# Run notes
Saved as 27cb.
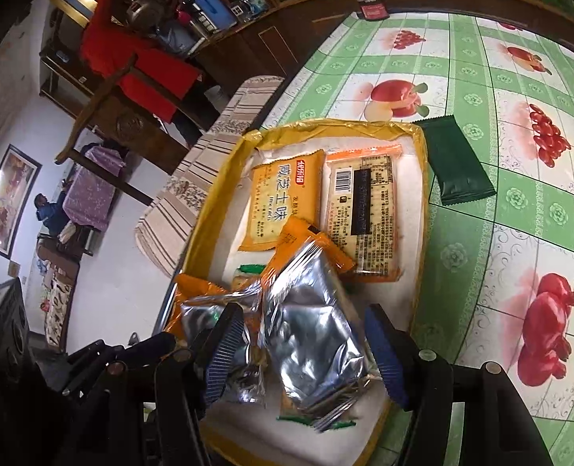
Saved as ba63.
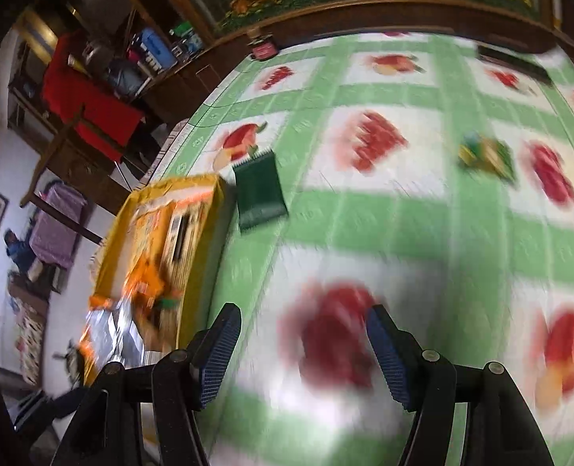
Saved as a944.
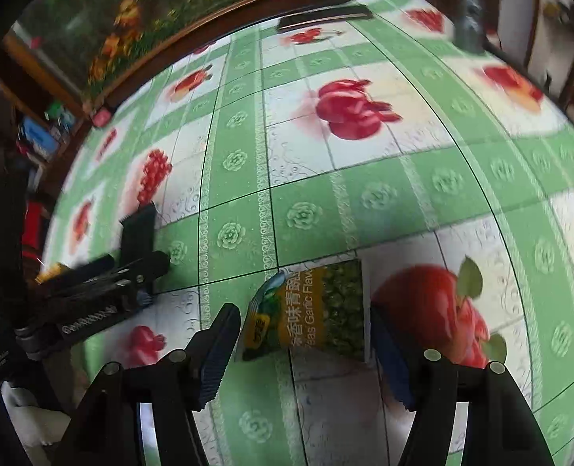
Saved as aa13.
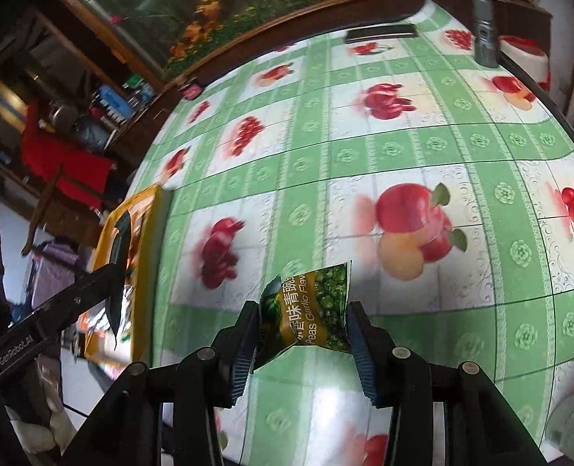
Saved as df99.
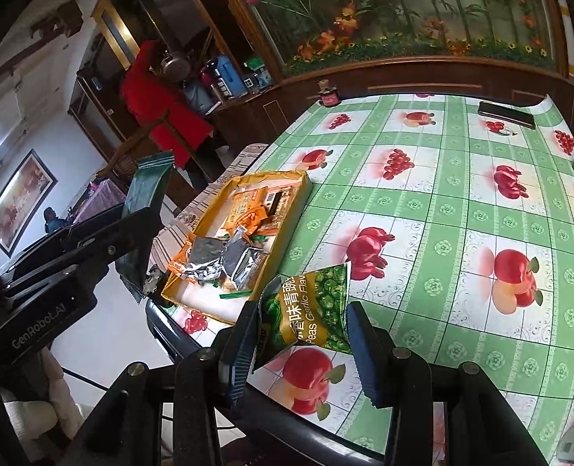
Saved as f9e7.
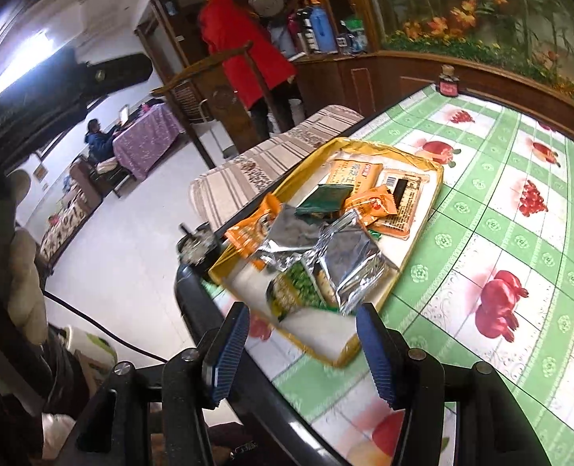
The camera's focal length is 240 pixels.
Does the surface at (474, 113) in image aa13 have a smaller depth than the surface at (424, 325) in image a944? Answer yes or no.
no
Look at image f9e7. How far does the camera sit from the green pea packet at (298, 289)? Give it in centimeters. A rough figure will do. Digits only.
23
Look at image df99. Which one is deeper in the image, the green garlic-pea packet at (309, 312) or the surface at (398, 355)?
green garlic-pea packet at (309, 312)
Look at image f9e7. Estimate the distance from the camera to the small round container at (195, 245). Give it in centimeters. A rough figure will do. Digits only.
31
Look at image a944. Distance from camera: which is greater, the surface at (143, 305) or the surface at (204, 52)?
surface at (204, 52)
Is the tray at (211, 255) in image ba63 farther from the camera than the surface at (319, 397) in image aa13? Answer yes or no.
yes
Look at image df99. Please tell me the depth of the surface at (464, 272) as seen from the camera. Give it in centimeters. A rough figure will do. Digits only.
23
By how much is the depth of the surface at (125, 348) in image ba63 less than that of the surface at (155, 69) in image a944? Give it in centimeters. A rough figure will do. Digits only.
68
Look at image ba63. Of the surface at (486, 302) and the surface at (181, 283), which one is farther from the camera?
surface at (181, 283)
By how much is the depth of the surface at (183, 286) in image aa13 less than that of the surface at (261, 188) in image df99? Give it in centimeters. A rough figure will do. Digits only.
21
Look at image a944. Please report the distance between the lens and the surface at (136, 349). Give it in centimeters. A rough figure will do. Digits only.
16
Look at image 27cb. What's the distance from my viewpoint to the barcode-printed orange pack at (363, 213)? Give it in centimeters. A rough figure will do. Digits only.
18
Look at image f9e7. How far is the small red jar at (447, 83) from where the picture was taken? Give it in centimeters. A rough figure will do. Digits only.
45
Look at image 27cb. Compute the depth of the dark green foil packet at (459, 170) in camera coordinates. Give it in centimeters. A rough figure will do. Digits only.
17
